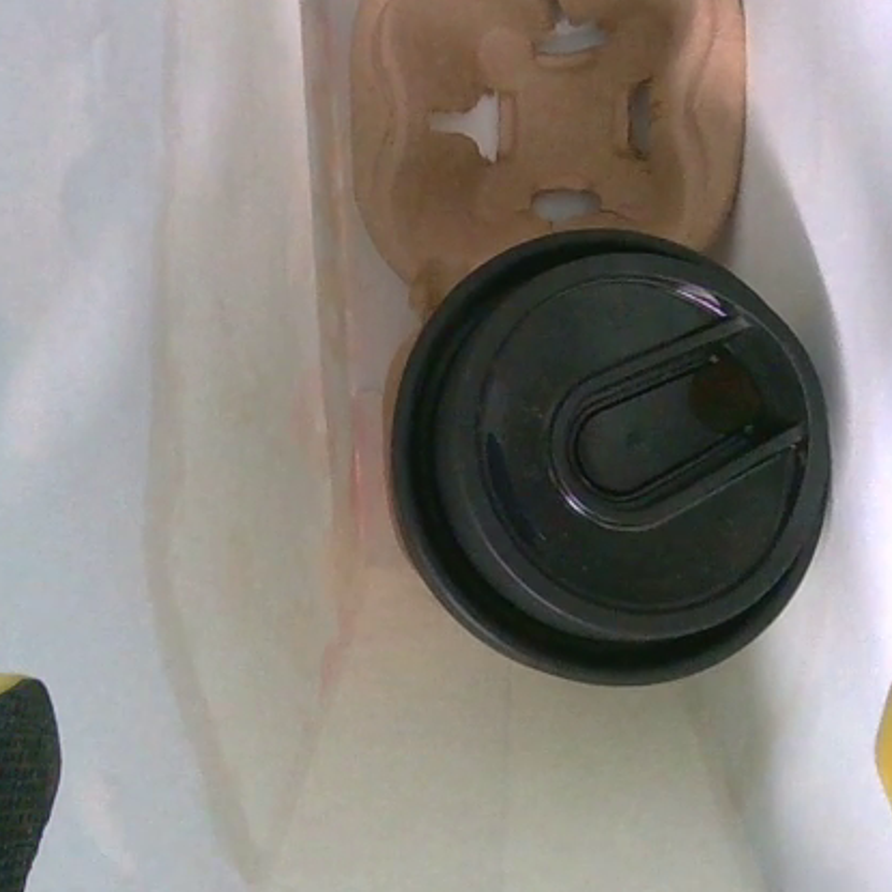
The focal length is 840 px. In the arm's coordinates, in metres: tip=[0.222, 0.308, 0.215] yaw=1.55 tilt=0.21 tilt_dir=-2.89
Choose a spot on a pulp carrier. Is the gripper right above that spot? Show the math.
Pulp carrier: at (542, 52)
Spot straight below the gripper: (477, 515)
Error right in the image ~ 0.016 m
Error up in the image ~ 0.095 m
Image right, in the arm's axes = (cos(yaw), sin(yaw)) = (cos(1.55), sin(1.55)) = (0.021, 1.000)
Image up, in the arm's axes = (-sin(yaw), cos(yaw)) = (-1.000, 0.021)
Move = error right * image right + error up * image up = 0.016 * (0.021, 1.000) + 0.095 * (-1.000, 0.021) = (-0.095, 0.018) m
New position = tip + move = (0.222, 0.308) + (-0.095, 0.018) = (0.127, 0.326) m
Length of the move = sqrt((-0.095)**2 + 0.018**2) = 0.097 m
Lined up (within 0.02 m)? 0.097 >= 0.02, so no
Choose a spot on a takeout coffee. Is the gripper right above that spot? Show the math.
Takeout coffee: at (607, 446)
Spot straight below the gripper: (477, 515)
Error right in the image ~ 0.023 m
Error up in the image ~ 0.010 m
Image right, in the arm's axes = (cos(yaw), sin(yaw)) = (cos(1.55), sin(1.55)) = (0.021, 1.000)
Image up, in the arm's axes = (-sin(yaw), cos(yaw)) = (-1.000, 0.021)
Move = error right * image right + error up * image up = 0.023 * (0.021, 1.000) + 0.010 * (-1.000, 0.021) = (-0.010, 0.023) m
New position = tip + move = (0.222, 0.308) + (-0.010, 0.023) = (0.212, 0.331) m
Length of the move = sqrt((-0.010)**2 + 0.023**2) = 0.025 m
Lined up (within 0.02 m)? 0.025 >= 0.02, so no
